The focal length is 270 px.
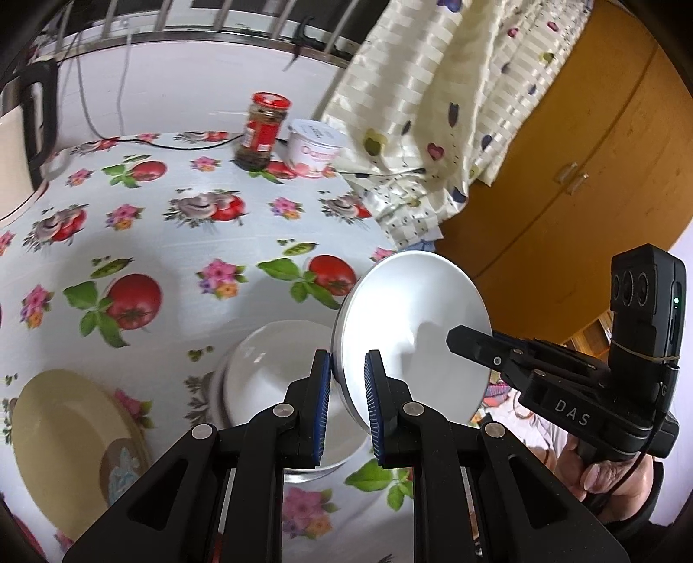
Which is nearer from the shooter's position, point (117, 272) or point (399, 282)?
point (399, 282)

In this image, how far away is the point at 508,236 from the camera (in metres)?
0.823

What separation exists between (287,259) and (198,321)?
14.0cm

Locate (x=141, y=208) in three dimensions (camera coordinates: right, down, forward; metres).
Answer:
(-0.276, -0.113, 0.272)

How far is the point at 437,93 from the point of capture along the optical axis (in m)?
0.512

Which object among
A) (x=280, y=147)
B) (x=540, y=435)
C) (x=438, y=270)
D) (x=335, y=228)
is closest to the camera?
(x=438, y=270)

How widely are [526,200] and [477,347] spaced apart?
879 mm

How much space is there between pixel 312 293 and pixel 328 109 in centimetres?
50.8

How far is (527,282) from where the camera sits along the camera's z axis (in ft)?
2.583

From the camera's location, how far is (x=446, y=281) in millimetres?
171

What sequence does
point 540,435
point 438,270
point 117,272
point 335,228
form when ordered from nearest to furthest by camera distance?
1. point 438,270
2. point 117,272
3. point 335,228
4. point 540,435

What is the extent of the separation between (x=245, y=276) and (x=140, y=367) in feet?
0.510

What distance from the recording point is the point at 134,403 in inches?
6.32

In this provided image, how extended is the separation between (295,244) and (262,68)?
482 mm

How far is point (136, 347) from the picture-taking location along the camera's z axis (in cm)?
18.9

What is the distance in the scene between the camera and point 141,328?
0.200m

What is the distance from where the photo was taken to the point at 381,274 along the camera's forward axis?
0.161 meters

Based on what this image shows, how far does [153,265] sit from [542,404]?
0.352m

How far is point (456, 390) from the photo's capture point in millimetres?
159

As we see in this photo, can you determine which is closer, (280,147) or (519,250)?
(280,147)

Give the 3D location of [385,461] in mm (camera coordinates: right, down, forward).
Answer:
(12, 49, 65)

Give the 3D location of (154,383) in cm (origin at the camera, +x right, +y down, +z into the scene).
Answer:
(-16.8, 8.1, 18.1)

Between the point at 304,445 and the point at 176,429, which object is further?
the point at 176,429
